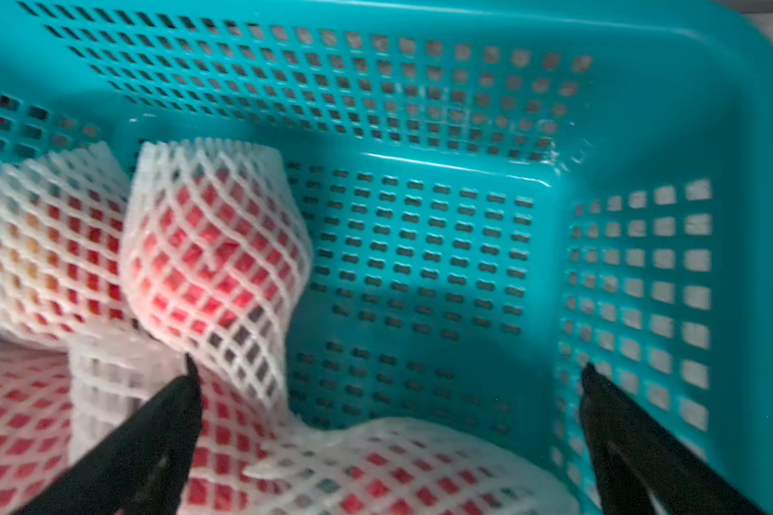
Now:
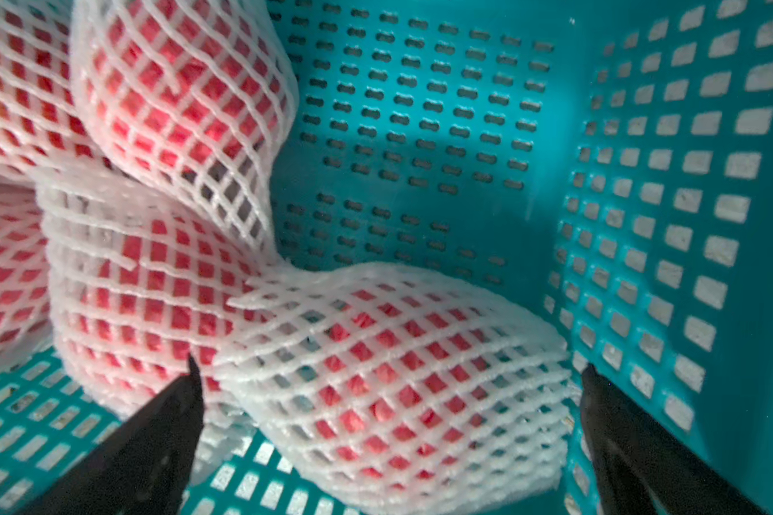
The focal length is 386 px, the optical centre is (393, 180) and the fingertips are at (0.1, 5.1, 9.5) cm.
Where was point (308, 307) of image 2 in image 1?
[323, 475]
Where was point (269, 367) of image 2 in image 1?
out of view
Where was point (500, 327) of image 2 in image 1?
[511, 489]
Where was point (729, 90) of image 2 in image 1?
[675, 267]
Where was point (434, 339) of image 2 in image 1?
[447, 507]
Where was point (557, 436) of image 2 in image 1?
out of view
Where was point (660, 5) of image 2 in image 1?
[614, 183]
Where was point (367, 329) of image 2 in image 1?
[380, 499]
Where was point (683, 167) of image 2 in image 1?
[652, 329]
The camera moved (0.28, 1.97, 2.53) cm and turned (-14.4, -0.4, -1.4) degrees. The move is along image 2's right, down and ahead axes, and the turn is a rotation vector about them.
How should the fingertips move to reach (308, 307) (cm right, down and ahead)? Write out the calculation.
Same point in image 1: (323, 475)
Lens distortion: small, but non-square pixels can throw off triangulation
Depth by eye ≈ 13.6 cm
Right of the camera ≈ -3.0 cm
Down from the camera ≈ 4.2 cm
From the fingertips = (right, down, depth) − fingertips = (-3.0, 4.2, 13.6) − (0.1, 5.1, 9.5) = (-3.1, -0.9, 4.1) cm
Between the fingers? no
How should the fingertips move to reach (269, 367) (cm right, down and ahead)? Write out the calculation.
Same point in image 1: out of view, so can't triangulate
Depth by eye ≈ 12.5 cm
Right of the camera ≈ -4.0 cm
Down from the camera ≈ 5.6 cm
From the fingertips = (right, down, depth) − fingertips = (-4.0, 5.6, 12.5) − (0.1, 5.1, 9.5) = (-4.1, 0.5, 3.0) cm
Between the fingers? no
